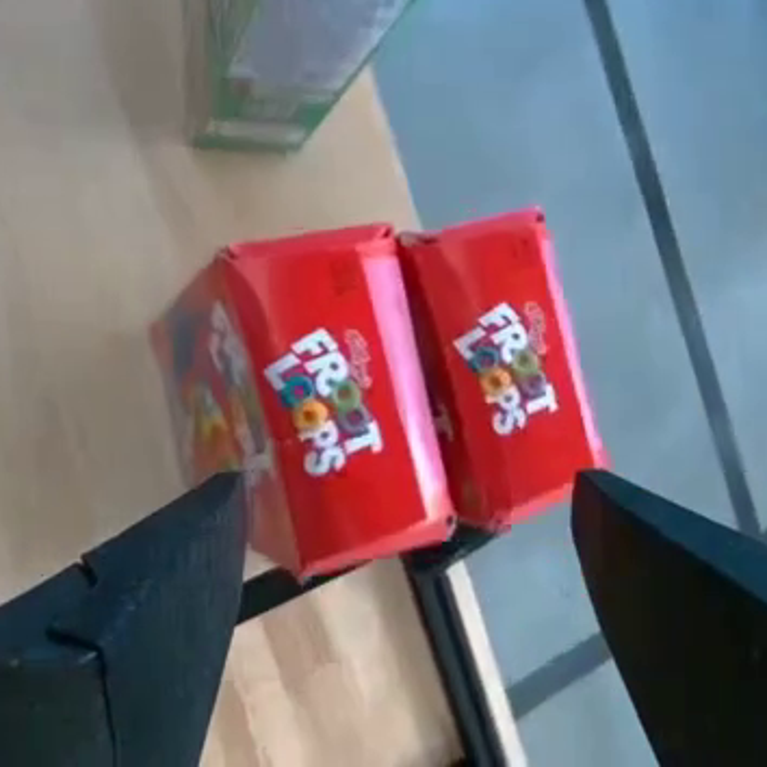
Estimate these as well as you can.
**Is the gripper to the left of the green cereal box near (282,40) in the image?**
no

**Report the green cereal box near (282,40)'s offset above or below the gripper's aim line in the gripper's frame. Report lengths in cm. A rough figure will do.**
Move 8 cm up.

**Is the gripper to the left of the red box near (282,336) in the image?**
no

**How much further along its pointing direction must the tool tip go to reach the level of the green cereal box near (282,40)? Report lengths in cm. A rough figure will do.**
Still 12 cm.

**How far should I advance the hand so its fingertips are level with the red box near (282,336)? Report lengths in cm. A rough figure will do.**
About 5 cm.

